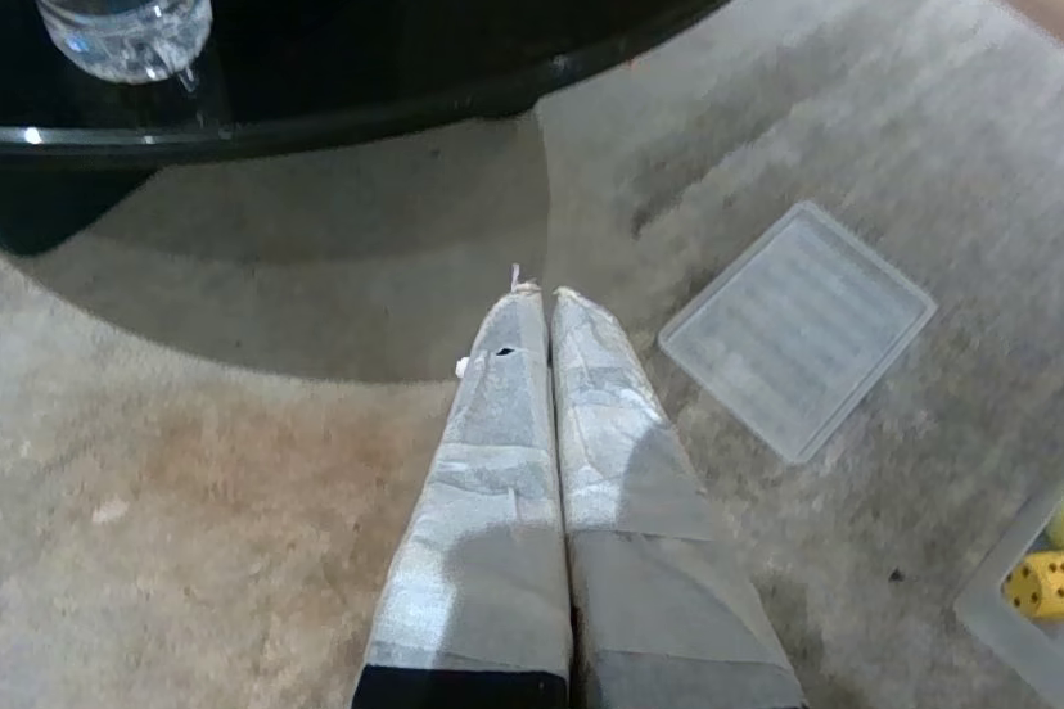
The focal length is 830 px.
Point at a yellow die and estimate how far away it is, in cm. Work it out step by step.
Position in the image: (1050, 588)
Edges: (1050, 551), (1050, 618)
Size in the image = 618 - 551 = 67 px
Actual size ≈ 5.6 cm
Distance = focal length · actual size / size in the image = 830 · 5.6 / 67 = 69.4 cm
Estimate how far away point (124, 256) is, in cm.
80.2
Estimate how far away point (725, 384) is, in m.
0.812
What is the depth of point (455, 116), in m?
0.363
